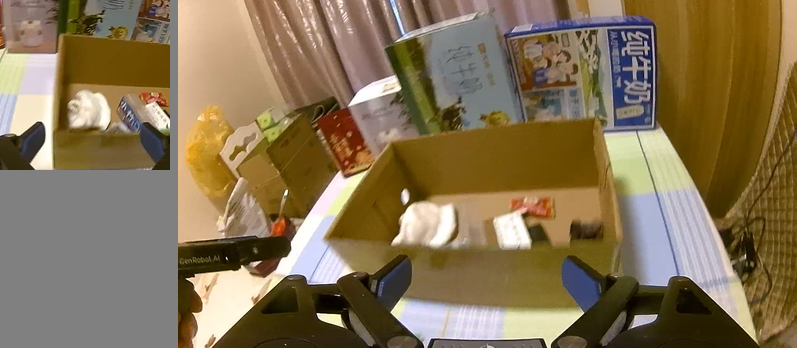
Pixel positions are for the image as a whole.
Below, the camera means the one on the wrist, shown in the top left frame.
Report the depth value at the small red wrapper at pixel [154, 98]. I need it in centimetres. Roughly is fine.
45

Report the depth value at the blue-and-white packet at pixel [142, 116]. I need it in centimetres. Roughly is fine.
36

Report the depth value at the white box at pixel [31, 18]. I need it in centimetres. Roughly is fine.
46

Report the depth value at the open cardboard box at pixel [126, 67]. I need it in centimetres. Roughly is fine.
44

